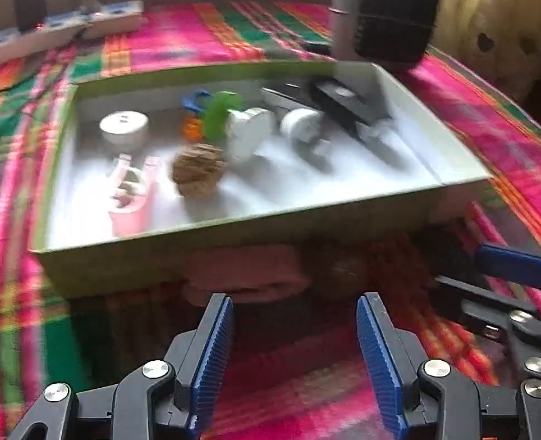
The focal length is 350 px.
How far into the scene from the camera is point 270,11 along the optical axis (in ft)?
1.50

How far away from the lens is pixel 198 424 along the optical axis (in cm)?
6.9

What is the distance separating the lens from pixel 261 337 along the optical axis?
0.461 feet

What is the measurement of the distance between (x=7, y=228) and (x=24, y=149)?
75 mm

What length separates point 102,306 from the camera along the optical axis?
0.455 feet

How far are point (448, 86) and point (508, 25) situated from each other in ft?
1.65

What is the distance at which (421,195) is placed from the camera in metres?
0.16

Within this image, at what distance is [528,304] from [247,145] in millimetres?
167

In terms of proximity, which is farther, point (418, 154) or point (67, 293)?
point (418, 154)

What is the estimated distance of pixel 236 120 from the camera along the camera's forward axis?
0.618ft

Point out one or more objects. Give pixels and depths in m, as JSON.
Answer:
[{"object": "shallow green-and-white box", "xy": [238, 230], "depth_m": 0.137}]

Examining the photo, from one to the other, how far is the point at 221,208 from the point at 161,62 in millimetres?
197

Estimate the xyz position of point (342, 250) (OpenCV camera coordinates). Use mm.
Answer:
(31, 13, 150)

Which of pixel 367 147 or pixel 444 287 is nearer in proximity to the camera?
pixel 444 287

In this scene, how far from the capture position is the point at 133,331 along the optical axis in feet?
0.44

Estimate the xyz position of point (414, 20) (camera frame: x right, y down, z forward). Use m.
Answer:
(0.144, -0.204, 0.289)

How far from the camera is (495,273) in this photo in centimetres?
15.5

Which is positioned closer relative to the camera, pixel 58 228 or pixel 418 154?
pixel 58 228
